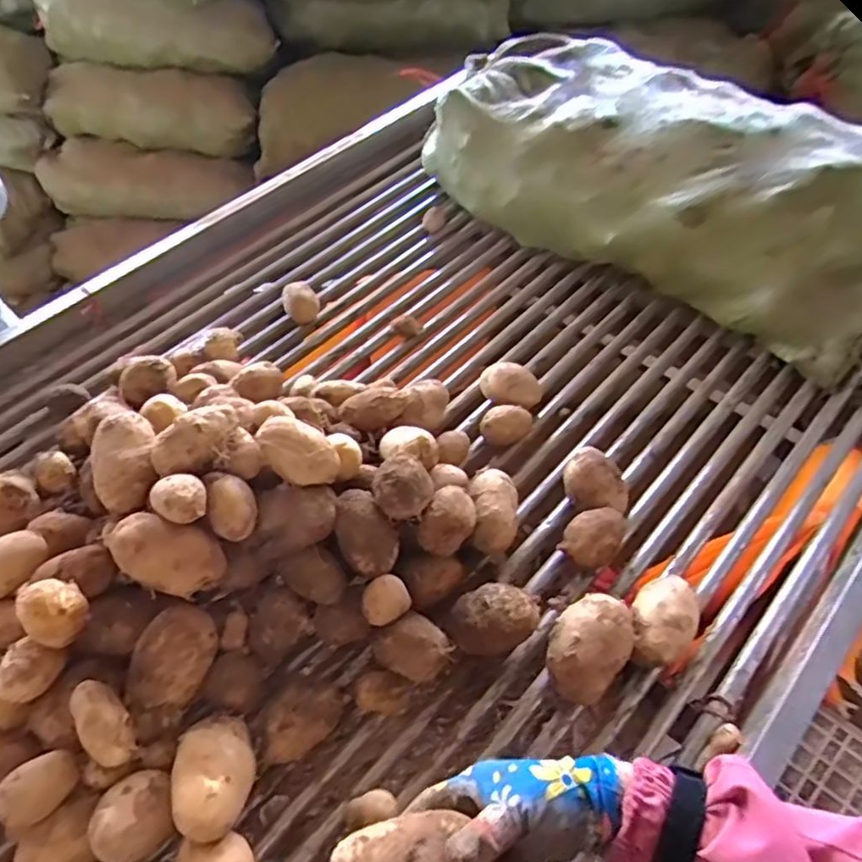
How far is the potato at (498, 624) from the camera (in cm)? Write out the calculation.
Edge pixels: (444, 618), (541, 618)
True size ≈ 9.6 cm
Size in the image = 541 - 444 = 97 px
Focal length ≈ 650 px
Depth = focal length * true size / size in the image = 650 * 9.6 / 97 = 64.3 cm
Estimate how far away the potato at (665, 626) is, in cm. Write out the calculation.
Edge pixels: (666, 576), (666, 667)
True size ≈ 9.0 cm
Size in the image = 667 - 576 = 91 px
Depth = focal length * true size / size in the image = 650 * 9.0 / 91 = 64.3 cm
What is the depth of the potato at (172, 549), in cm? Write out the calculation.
Edge pixels: (103, 537), (225, 572)
True size ≈ 11.9 cm
Size in the image = sqrt((225 - 103)^2 + (572 - 537)^2) = 127 px
Depth = focal length * true size / size in the image = 650 * 11.9 / 127 = 60.9 cm
